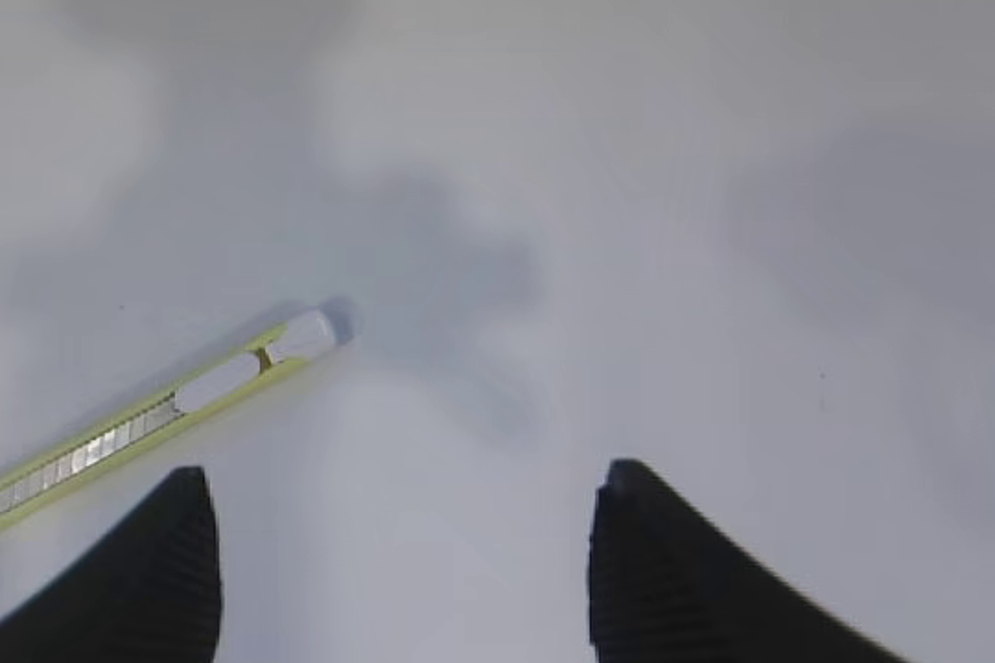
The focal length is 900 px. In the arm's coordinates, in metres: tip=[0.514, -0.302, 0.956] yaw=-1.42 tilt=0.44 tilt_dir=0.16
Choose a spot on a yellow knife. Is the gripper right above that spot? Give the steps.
Yellow knife: at (148, 417)
Going straight down, the gripper lands at: (392, 387)
Gap right in the image ≈ -0.075 m
Gap up in the image ≈ -0.009 m
Image right, in the arm's axes = (cos(yaw), sin(yaw)) = (cos(-1.42), sin(-1.42)) = (0.150, -0.989)
Image up, in the arm's axes = (-sin(yaw), cos(yaw)) = (0.989, 0.150)
Move = gap right · image right + gap up · image up = -0.075 · (0.150, -0.989) + (-0.009) · (0.989, 0.150) = (-0.020, 0.073) m
New position = tip + move = (0.514, -0.302) + (-0.020, 0.073) = (0.494, -0.229) m
Length of the move = √((-0.020)² + 0.073²) = 0.076 m
Lined up (within 0.02 m)? 0.076 ≥ 0.02, so no
